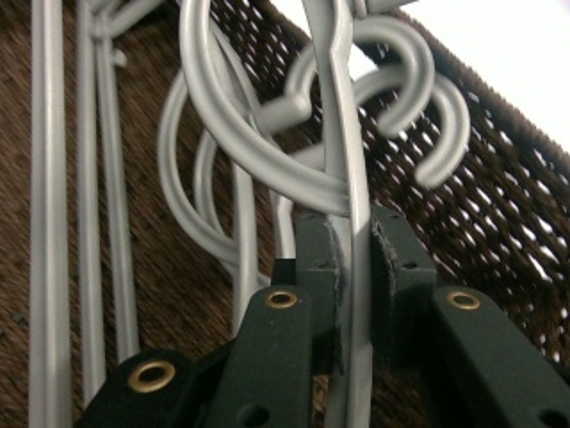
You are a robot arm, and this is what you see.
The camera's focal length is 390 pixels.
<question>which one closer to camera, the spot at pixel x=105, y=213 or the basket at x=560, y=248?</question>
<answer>the basket at x=560, y=248</answer>
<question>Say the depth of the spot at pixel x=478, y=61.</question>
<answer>34.9 centimeters</answer>
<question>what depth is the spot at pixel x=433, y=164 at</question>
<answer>15.7 centimeters</answer>
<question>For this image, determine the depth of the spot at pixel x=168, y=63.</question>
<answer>27.2 centimeters</answer>
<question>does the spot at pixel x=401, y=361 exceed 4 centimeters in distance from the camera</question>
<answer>yep</answer>
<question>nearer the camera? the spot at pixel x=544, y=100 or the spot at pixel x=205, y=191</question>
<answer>the spot at pixel x=205, y=191</answer>
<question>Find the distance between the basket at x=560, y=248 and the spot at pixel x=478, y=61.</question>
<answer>24.2 centimeters</answer>
